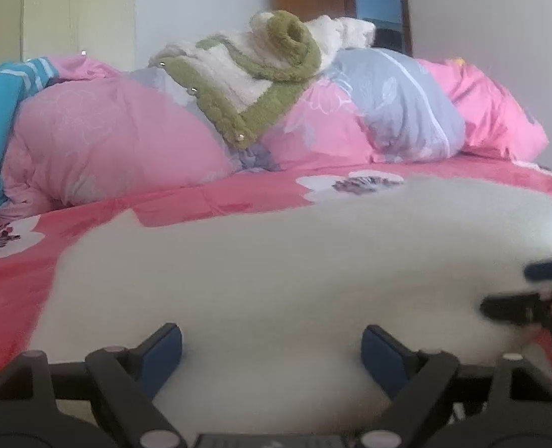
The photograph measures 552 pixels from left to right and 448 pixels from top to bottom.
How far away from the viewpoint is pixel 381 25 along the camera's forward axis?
2531 mm

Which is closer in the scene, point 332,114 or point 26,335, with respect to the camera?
point 26,335

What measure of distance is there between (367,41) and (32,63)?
2.294 feet

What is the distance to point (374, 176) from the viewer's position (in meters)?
0.68

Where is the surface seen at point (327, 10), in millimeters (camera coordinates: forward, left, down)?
(2567, -404, -1664)

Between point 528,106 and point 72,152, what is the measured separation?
1.81 metres

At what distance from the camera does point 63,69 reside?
1.825ft

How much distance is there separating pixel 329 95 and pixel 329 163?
140mm

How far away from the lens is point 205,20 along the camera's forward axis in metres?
2.44

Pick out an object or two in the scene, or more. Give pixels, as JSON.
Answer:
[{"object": "white fleecy garment", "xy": [318, 271]}]

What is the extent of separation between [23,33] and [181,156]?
204.3 centimetres

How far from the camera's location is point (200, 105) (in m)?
0.64

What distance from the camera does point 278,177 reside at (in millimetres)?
691

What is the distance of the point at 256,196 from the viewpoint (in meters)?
0.57

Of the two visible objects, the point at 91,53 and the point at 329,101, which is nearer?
the point at 329,101

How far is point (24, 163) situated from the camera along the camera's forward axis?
52.2 centimetres

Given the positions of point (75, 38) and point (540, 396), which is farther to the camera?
point (75, 38)

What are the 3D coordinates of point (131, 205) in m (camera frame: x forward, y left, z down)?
(0.552, 0.223, -0.031)
